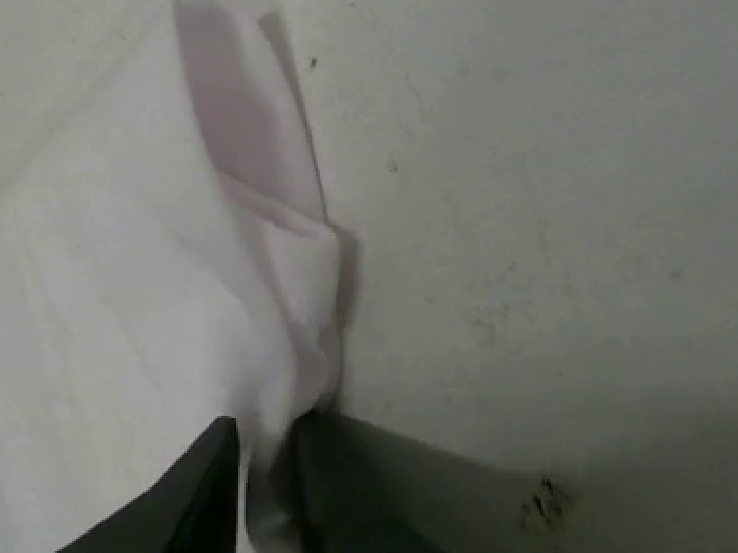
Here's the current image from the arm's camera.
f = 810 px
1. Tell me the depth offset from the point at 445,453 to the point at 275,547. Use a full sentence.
Compared with the point at 445,453, the point at 275,547 is farther from the lens by 31 mm.
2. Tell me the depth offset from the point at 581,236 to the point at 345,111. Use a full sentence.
Compared with the point at 581,236, the point at 345,111 is farther from the lens by 28 mm.
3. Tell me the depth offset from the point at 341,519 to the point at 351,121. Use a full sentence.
Compared with the point at 341,519, the point at 351,121 is farther from the lens by 33 mm.
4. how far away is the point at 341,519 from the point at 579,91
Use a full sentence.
The distance from the point at 579,91 to the point at 341,519 is 56 mm.
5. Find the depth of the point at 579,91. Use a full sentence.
The photo places the point at 579,91 at a depth of 95 mm.
